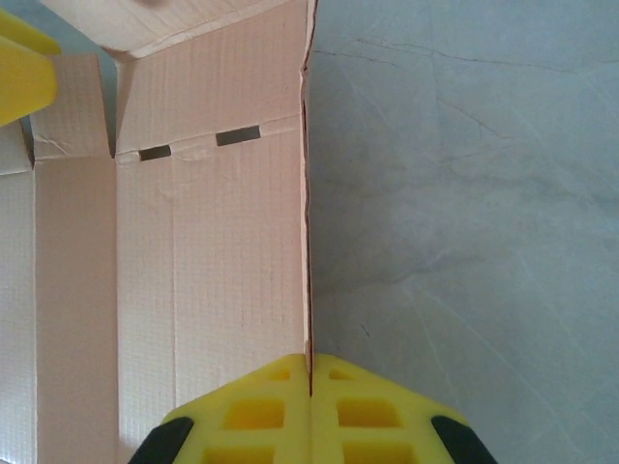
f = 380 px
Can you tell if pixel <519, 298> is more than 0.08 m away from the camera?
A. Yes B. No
A
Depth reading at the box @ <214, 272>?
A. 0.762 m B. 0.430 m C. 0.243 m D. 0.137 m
D
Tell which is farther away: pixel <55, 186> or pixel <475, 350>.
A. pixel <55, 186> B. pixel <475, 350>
A
